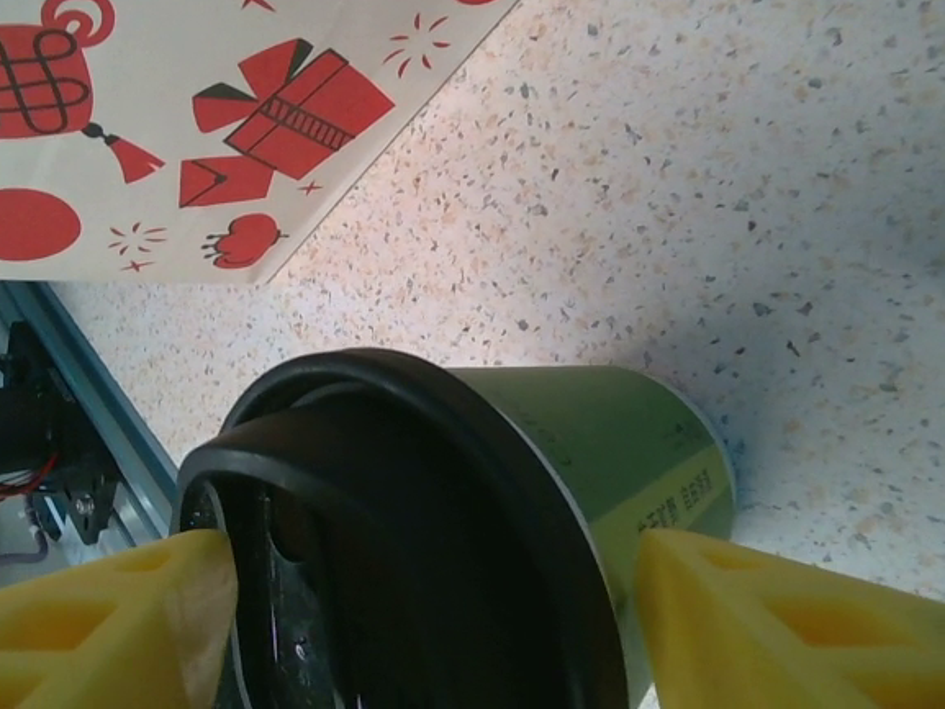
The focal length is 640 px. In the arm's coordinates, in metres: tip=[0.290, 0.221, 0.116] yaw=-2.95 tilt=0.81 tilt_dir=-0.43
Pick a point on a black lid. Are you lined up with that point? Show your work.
Black lid: pixel (388, 529)
Spot straight below the gripper: (432, 560)
Offset right in the picture ≈ 0.007 m (as if seen from straight overhead; perspective puts the point's pixel left of the landing spot)
Offset up in the picture ≈ 0.011 m
Picture right, in the arm's axes = (cos(yaw), sin(yaw)) = (cos(-2.95), sin(-2.95)) = (-0.982, -0.190)
Picture up, in the arm's axes = (-sin(yaw), cos(yaw)) = (0.190, -0.982)
Move = offset right · picture right + offset up · picture up = 0.007 · (-0.982, -0.190) + 0.011 · (0.190, -0.982) = (-0.005, -0.012) m
Goal = tip + move = (0.290, 0.221) + (-0.005, -0.012) = (0.285, 0.209) m
Length of the move = √((-0.005)² + (-0.012)²) = 0.013 m
Lined up (within 0.02 m)? 0.013 < 0.02, so yes
